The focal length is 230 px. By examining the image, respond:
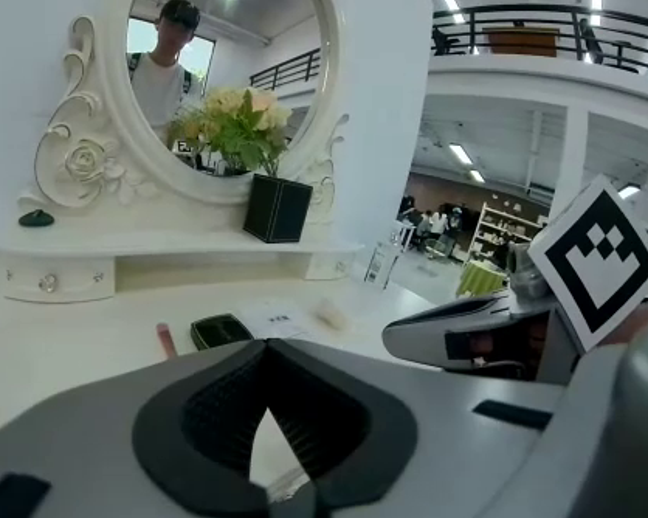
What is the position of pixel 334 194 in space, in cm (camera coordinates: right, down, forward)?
(3.2, -17.7, 64.6)

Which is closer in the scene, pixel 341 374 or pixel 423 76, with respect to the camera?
pixel 341 374

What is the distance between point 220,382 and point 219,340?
0.696 feet

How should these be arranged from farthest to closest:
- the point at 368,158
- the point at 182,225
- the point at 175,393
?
the point at 368,158
the point at 182,225
the point at 175,393

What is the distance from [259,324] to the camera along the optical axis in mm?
339

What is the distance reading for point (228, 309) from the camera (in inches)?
13.70

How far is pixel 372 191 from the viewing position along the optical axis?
84.3 cm

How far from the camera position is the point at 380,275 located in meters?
0.597

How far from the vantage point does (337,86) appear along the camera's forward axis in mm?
496

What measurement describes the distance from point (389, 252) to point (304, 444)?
52.4cm

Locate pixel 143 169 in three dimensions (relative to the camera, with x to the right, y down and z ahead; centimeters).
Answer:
(-29.3, -14.6, 29.2)

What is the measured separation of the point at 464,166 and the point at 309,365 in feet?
18.360

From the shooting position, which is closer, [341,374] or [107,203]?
[341,374]

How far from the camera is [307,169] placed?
54.6cm

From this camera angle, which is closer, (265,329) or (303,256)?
(265,329)

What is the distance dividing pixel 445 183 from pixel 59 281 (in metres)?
5.917

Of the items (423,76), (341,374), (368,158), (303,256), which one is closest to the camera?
(341,374)

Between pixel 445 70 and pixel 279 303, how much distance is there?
3476 millimetres

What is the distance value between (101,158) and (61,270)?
0.607ft

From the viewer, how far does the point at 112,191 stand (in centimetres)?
26.9

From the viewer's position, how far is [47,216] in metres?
0.187

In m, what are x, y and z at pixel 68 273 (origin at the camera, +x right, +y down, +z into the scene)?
(-0.315, 0.031, 0.186)

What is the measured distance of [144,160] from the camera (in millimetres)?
281
